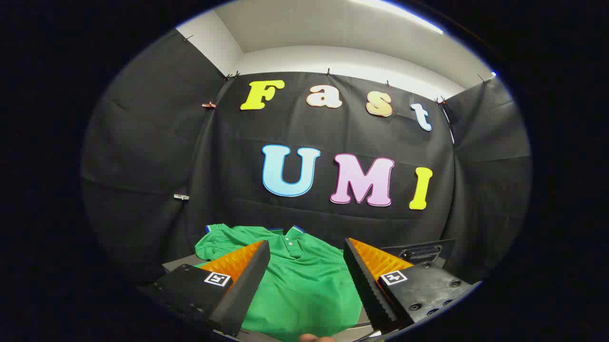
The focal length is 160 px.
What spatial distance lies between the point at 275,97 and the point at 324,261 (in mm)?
1106

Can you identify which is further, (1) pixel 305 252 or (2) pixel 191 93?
(2) pixel 191 93

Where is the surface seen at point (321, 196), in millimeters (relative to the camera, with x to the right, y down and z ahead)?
(74, 122, 851)

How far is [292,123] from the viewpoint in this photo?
0.912 m

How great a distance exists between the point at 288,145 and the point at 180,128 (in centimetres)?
72.7

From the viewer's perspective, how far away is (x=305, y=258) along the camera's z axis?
252 millimetres

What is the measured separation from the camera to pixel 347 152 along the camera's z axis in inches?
34.65

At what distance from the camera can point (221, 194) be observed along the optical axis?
86.2 cm

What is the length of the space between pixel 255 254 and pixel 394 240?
97.7cm

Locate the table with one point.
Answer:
(178,260)

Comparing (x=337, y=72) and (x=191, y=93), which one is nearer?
(x=191, y=93)

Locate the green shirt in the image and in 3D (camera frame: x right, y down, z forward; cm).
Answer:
(304,285), at (-0.5, 18.9, 18.3)

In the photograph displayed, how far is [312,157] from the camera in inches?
34.73

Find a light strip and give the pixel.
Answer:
[404, 12]

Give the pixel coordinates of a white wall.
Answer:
(342,59)

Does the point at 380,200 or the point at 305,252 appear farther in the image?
the point at 380,200

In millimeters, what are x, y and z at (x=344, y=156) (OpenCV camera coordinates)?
(210, -140, 877)

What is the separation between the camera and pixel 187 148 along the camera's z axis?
2.535ft

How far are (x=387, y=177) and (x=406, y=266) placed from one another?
2.886ft

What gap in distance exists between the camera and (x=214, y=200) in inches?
33.82

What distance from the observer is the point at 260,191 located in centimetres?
86.0
